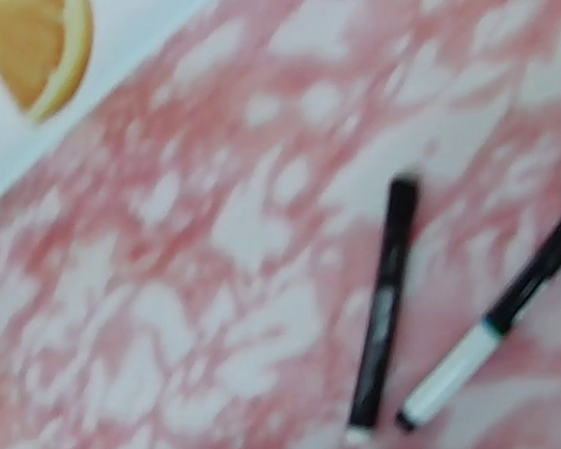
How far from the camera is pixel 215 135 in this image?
491mm

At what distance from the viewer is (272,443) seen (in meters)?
0.36

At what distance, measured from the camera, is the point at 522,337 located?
288 millimetres

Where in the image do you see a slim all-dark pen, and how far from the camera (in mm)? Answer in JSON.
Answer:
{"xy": [381, 308], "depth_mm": 330}

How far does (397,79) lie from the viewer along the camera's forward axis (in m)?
0.39

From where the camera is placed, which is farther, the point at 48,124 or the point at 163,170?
the point at 48,124

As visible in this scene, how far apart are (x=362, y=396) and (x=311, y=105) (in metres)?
0.20

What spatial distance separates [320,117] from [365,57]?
0.05 meters

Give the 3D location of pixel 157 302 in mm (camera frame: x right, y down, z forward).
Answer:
(-90, 58, 472)

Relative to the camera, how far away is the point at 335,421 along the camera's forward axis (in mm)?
340

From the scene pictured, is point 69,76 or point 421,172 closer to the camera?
point 421,172

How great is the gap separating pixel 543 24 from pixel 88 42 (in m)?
0.45

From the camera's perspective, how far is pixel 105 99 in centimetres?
63.2

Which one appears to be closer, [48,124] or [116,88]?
[116,88]

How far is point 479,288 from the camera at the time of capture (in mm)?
311

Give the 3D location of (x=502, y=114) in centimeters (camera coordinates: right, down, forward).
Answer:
(12.3, -5.8, 33.2)

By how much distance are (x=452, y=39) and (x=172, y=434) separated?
0.31 metres

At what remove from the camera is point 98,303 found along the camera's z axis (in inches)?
20.60
